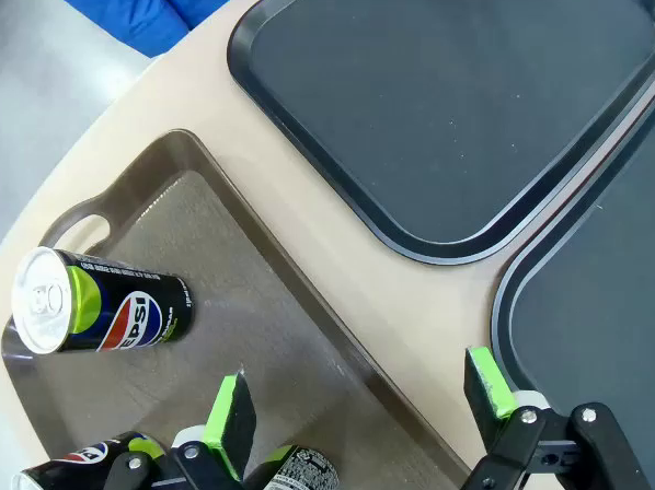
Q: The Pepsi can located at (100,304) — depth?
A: 16.4cm
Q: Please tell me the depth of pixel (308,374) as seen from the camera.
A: 24.0cm
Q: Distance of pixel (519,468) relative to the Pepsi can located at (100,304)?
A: 17.7cm
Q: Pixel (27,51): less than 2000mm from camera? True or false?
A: true
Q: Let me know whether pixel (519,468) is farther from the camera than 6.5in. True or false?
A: false
